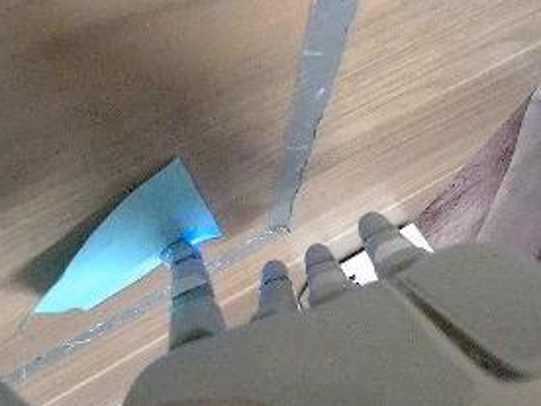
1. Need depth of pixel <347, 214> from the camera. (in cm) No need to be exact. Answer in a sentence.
Pixel <347, 214> sits 28 centimeters from the camera.
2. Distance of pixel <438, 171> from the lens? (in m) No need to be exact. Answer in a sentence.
In this image, the depth of pixel <438, 171> is roughly 0.32 meters.
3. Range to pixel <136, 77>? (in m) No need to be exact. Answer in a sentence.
Pixel <136, 77> appears at a camera distance of 0.10 meters.
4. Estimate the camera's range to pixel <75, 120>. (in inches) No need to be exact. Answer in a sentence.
Pixel <75, 120> appears at a camera distance of 4 inches.
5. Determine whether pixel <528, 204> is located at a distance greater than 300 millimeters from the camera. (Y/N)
Y.
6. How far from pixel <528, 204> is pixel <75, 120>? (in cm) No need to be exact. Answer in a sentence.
A string stretched from pixel <75, 120> to pixel <528, 204> would measure 62 centimeters.
